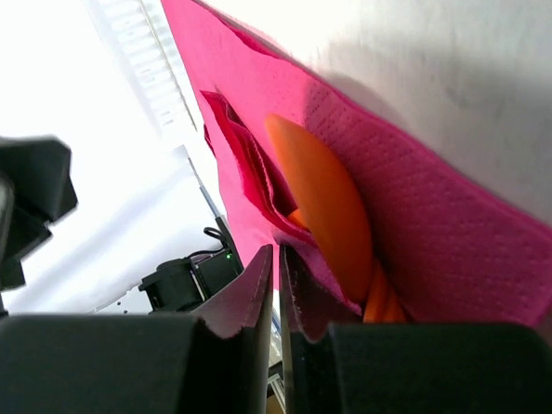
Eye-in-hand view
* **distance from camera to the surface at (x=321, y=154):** 0.104 meters
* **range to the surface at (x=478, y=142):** 0.067 meters
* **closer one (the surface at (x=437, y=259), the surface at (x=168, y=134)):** the surface at (x=437, y=259)
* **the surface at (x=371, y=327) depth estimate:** 0.034 meters
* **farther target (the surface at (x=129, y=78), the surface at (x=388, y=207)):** the surface at (x=129, y=78)
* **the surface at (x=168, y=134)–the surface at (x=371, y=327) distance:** 0.341 meters
